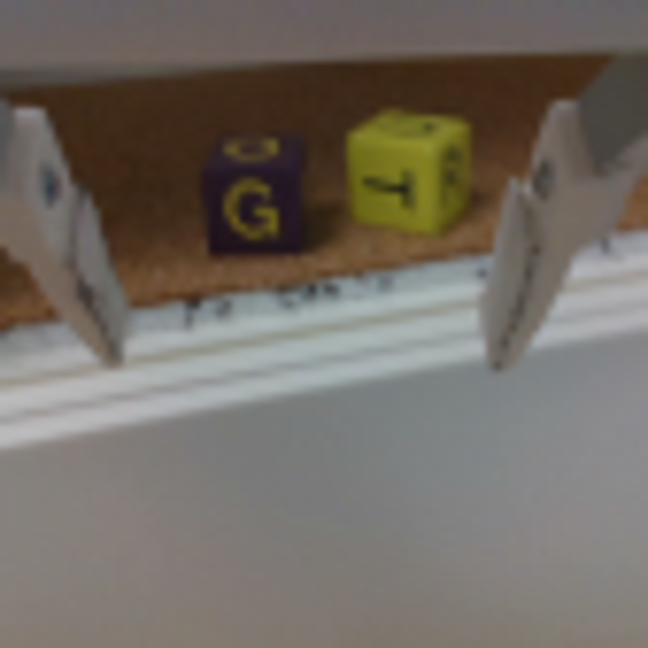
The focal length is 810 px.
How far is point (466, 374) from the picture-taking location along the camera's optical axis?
264 millimetres

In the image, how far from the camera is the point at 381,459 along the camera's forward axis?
0.236 meters

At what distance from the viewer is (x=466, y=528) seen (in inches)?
8.46

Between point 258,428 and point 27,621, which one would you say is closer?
point 27,621

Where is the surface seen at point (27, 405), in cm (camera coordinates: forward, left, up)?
(25.1, 9.3, -2.5)

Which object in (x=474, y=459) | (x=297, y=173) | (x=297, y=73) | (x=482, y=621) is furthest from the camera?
(x=297, y=73)

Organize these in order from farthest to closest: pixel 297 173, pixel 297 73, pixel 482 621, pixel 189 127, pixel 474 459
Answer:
1. pixel 297 73
2. pixel 189 127
3. pixel 297 173
4. pixel 474 459
5. pixel 482 621

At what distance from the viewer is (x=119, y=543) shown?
0.695ft

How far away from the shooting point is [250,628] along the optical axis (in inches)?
7.57

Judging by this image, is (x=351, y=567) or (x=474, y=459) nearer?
(x=351, y=567)

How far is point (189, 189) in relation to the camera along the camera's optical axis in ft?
1.184

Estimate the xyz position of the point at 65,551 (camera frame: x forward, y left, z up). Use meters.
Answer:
(0.210, 0.068, -0.058)

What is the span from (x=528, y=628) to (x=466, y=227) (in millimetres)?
165

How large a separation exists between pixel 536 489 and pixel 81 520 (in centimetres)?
12.4

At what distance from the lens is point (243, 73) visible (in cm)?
52.4

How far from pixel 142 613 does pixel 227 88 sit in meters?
0.370

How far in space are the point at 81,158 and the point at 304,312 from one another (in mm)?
176

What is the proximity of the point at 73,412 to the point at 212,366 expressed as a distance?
0.045m

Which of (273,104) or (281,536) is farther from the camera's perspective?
(273,104)

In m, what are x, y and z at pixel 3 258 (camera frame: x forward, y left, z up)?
(0.305, 0.122, 0.025)

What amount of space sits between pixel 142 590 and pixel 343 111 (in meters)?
0.314

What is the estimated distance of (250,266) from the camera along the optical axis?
0.964ft

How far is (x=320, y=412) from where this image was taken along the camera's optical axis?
0.250m
